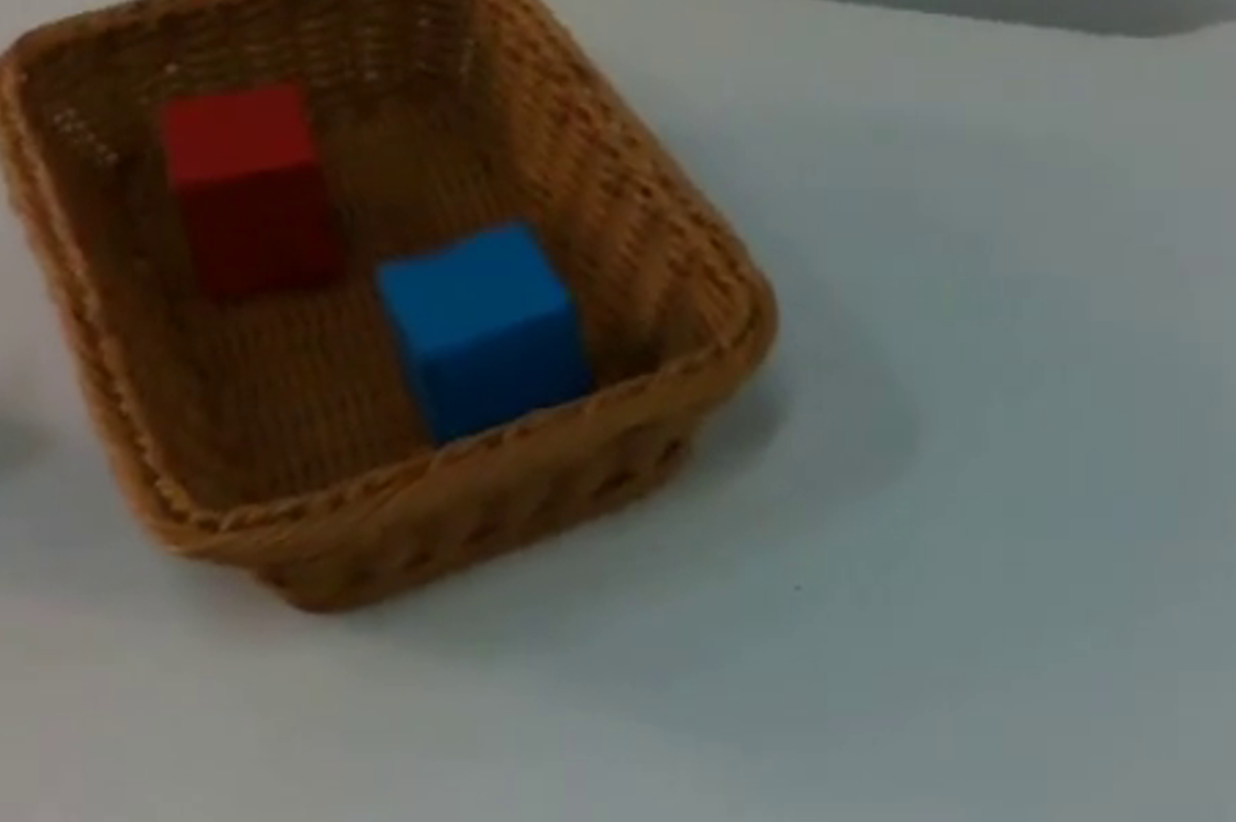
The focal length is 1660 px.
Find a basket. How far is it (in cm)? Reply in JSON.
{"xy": [497, 505], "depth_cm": 50.2}
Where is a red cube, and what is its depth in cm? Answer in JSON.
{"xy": [248, 184], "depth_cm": 56.4}
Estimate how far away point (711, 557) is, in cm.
52.6
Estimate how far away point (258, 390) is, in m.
0.57
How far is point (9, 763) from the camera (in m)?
0.48
